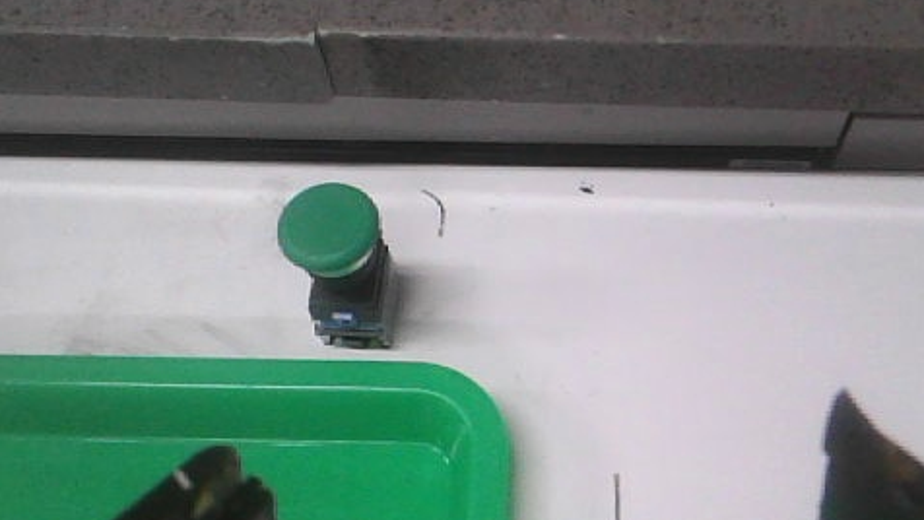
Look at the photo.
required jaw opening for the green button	3.6 cm.
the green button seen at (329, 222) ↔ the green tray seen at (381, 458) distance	9.9 cm.
